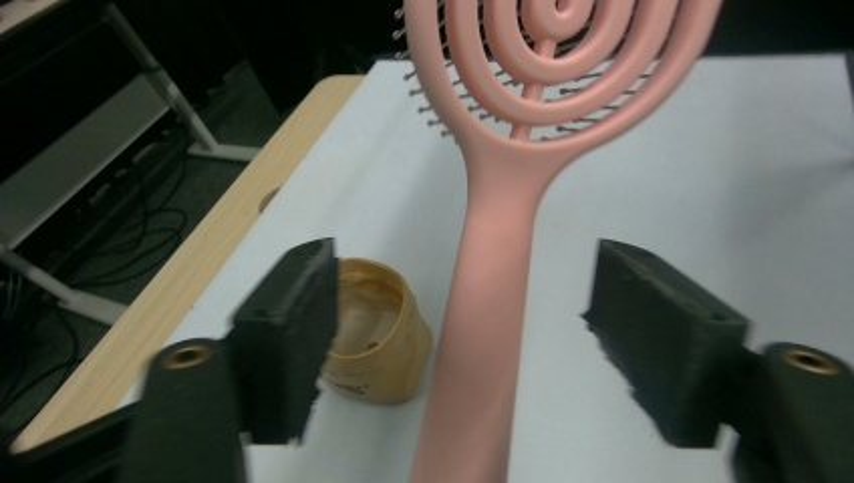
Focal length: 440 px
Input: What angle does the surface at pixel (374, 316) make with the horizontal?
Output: 59 degrees
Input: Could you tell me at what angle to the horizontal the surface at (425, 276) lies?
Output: 0 degrees
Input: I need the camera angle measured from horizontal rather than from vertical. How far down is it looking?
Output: 49 degrees
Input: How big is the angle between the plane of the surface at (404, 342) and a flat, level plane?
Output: 88 degrees
